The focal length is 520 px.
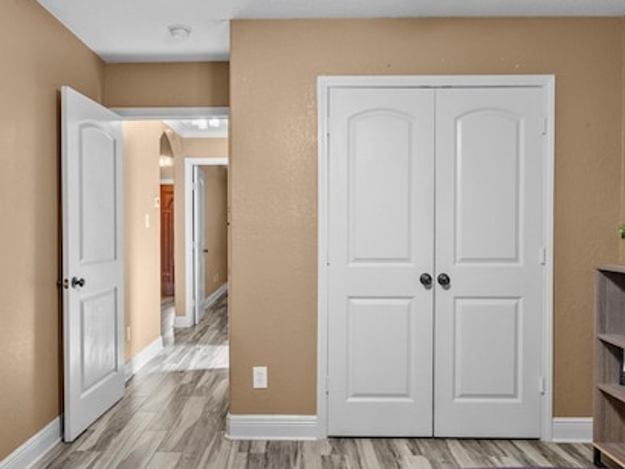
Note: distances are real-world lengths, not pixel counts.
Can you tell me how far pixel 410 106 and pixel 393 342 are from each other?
1401 millimetres

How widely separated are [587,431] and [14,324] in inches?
128

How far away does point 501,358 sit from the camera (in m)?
3.16

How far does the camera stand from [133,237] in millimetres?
4567

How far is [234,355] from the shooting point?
310 centimetres

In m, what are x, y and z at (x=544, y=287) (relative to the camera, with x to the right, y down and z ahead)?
(1.36, 0.32, 3.16)

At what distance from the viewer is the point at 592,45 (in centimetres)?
319

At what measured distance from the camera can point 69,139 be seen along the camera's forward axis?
2900mm

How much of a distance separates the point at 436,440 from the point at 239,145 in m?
2.09

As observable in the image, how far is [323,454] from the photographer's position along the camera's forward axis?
290cm

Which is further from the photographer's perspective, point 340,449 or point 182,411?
point 182,411

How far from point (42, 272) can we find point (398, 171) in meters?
2.11

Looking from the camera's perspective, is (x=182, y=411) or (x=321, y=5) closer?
(x=321, y=5)

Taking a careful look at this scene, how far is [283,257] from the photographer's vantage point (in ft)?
10.2

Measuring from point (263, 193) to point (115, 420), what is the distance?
1.77m

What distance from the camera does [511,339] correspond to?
316 centimetres

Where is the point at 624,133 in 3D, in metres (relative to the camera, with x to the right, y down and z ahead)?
(1.82, -0.59, 3.19)

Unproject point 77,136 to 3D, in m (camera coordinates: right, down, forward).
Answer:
(-1.39, -0.58, 3.00)

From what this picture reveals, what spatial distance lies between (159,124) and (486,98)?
3398 mm

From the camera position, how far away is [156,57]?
3.71 m
